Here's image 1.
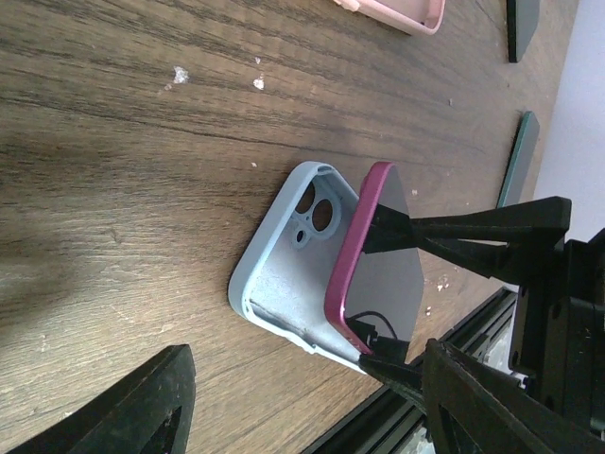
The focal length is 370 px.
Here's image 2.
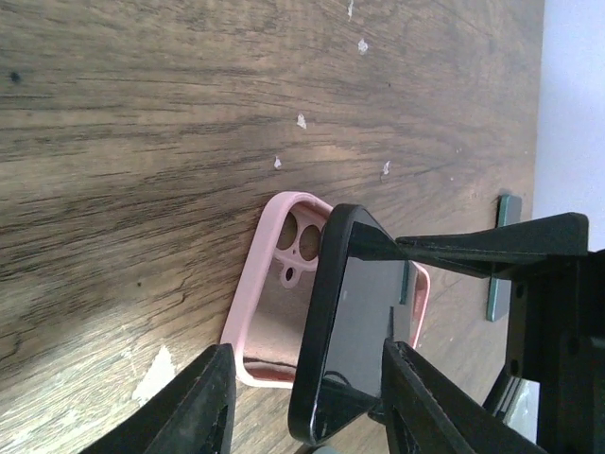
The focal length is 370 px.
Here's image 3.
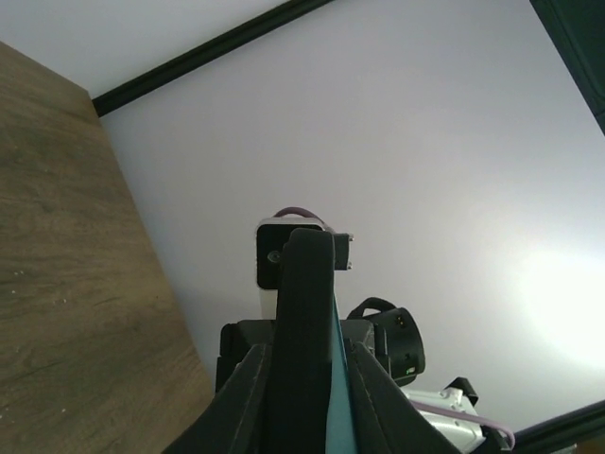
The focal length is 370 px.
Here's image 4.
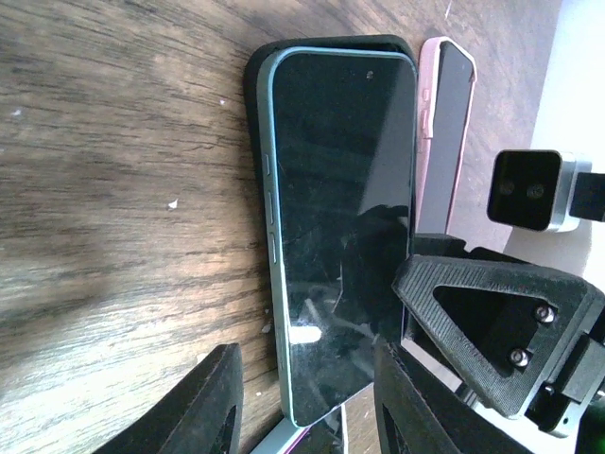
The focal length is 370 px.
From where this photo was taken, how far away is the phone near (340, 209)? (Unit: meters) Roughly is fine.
0.14 metres
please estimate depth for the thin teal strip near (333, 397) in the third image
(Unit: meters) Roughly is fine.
0.07 metres
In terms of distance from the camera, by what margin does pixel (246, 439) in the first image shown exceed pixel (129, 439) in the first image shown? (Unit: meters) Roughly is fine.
0.11 metres
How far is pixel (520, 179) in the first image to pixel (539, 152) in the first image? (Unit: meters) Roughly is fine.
0.15 metres
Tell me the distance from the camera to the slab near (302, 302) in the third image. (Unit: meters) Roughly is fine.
0.08 metres
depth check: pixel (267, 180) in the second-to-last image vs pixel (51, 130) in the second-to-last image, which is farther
pixel (267, 180) in the second-to-last image
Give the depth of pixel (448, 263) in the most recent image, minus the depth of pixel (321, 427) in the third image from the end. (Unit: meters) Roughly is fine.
0.05 metres
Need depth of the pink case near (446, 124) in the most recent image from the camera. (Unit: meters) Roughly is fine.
0.24 metres
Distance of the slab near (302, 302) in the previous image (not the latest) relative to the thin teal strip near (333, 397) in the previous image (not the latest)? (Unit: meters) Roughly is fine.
0.02 metres
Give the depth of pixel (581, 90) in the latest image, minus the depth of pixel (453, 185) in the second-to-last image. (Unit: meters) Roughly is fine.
-0.14 metres
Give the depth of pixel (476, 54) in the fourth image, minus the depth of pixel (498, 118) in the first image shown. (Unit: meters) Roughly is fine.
-0.07 metres
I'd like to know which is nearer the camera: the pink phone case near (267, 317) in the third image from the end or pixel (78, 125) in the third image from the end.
pixel (78, 125) in the third image from the end
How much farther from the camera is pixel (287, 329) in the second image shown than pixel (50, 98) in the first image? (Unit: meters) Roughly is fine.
0.07 metres
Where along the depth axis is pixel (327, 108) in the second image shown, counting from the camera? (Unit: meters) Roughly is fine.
0.17 metres
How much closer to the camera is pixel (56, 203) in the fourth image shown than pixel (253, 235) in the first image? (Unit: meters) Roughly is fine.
0.07 metres
